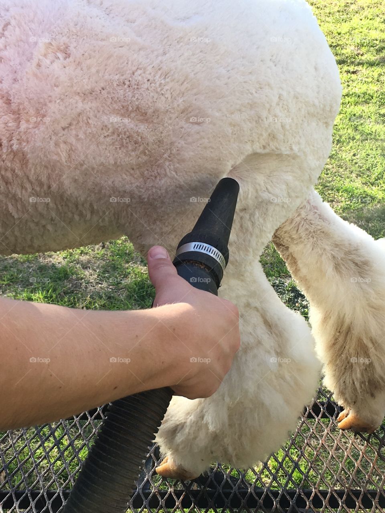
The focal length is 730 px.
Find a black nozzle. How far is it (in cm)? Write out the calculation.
Pixel: (209, 236)
Edge pixels: (195, 285), (231, 178)
Span in pixels = √((231 − 195)² + (285 − 178)²) = 113 px
Physical span ≈ 14.7 cm
Distance = focal length × physical span / span in pixels = 730 × 14.7 / 113 = 95.0 cm
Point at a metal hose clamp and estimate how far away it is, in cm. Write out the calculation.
Pixel: (203, 250)
Edge pixels: (181, 245), (223, 257)
Span in pixels = √((223 − 181)² + (257 − 245)²) = 44 px
Physical span ≈ 5.7 cm
Distance = focal length × physical span / span in pixels = 730 × 5.7 / 44 = 94.6 cm
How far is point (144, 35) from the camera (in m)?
0.982
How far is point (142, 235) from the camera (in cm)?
108.7
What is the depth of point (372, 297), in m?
1.297
